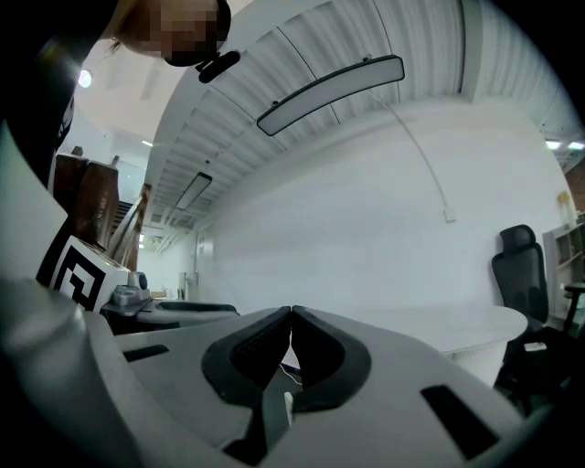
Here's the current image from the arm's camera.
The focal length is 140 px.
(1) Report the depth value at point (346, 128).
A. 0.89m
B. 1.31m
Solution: B. 1.31m
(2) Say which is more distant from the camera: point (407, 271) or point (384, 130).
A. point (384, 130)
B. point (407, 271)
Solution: A. point (384, 130)
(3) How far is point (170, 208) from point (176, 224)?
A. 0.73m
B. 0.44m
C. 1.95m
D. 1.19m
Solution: A. 0.73m
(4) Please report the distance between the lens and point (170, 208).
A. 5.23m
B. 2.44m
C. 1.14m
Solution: B. 2.44m
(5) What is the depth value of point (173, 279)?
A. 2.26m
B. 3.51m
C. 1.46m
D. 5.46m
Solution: B. 3.51m
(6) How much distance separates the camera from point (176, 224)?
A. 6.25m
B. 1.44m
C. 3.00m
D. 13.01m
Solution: C. 3.00m
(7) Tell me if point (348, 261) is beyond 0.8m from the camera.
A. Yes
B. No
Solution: A. Yes
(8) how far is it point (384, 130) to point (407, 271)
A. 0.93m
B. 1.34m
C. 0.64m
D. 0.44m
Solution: B. 1.34m
